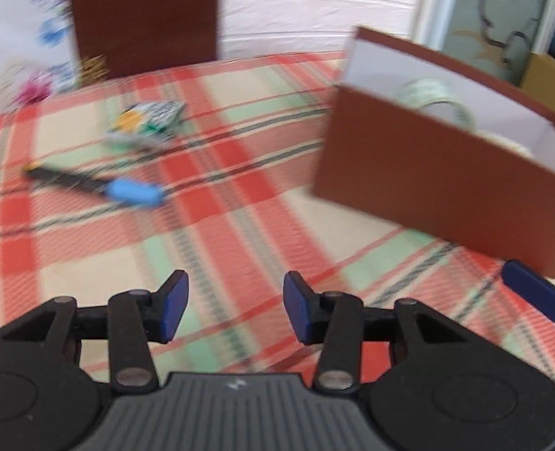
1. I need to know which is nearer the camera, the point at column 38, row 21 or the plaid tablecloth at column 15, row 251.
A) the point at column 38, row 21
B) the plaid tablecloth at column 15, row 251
B
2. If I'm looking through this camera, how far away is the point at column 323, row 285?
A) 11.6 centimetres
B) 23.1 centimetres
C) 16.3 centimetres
B
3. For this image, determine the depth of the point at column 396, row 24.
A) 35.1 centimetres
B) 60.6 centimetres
B
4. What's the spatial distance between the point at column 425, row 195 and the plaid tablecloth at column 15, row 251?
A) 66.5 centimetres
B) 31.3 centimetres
B
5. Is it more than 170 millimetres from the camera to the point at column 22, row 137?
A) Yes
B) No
A
